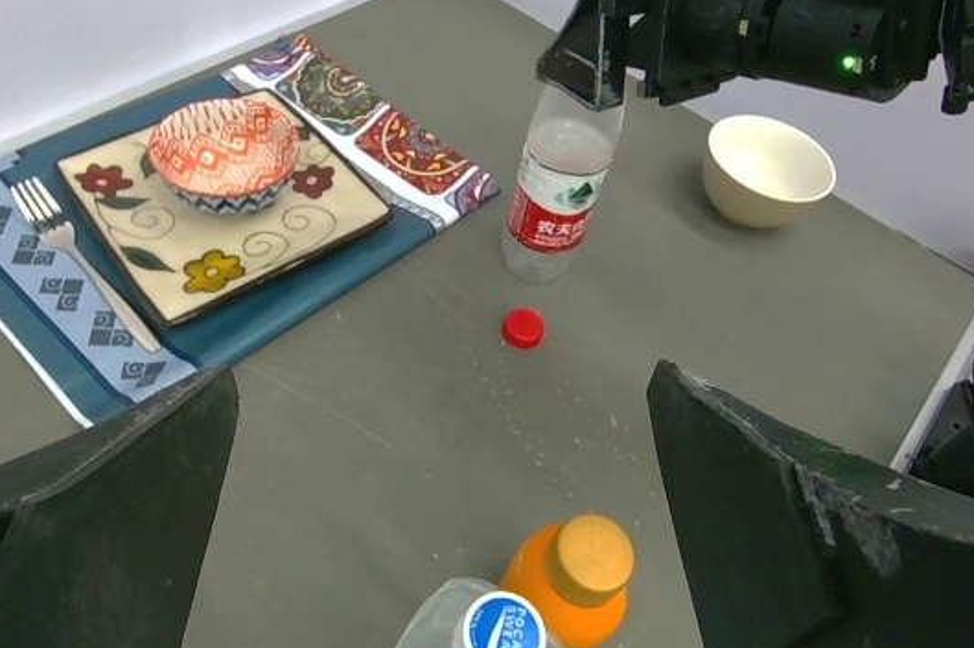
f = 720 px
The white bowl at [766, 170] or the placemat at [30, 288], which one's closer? That's the placemat.
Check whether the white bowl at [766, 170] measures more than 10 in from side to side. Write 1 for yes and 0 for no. 0
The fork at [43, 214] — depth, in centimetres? 57.9 cm.
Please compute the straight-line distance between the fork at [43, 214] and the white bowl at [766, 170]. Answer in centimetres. Looks like 64.9 cm.
